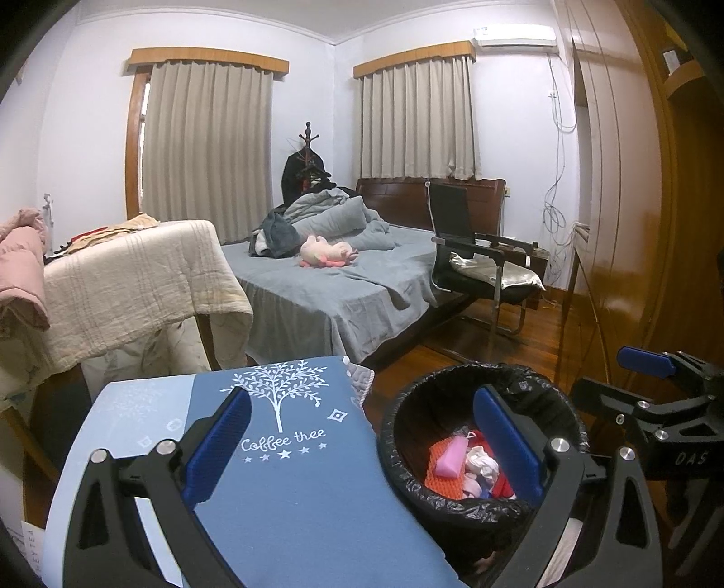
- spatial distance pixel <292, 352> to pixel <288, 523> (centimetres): 99.2
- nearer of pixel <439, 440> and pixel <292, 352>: pixel <439, 440>
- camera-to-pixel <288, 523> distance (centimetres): 24.8
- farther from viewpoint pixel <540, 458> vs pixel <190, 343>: pixel <190, 343>
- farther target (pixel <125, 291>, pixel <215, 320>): pixel <215, 320>
